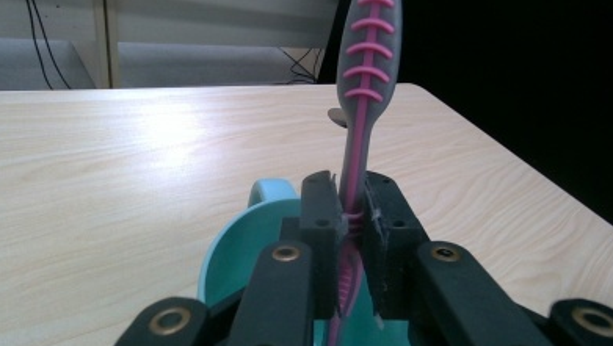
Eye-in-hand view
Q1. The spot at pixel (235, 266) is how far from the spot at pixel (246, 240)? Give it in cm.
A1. 1.3 cm

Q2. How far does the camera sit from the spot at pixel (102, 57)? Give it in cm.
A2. 126.6 cm

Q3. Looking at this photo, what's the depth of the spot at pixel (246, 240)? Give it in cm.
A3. 13.6 cm

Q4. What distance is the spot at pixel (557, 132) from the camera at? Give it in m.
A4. 0.962 m

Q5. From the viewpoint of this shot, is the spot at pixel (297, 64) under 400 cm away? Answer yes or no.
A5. yes

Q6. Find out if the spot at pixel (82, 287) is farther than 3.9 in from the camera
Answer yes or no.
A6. yes

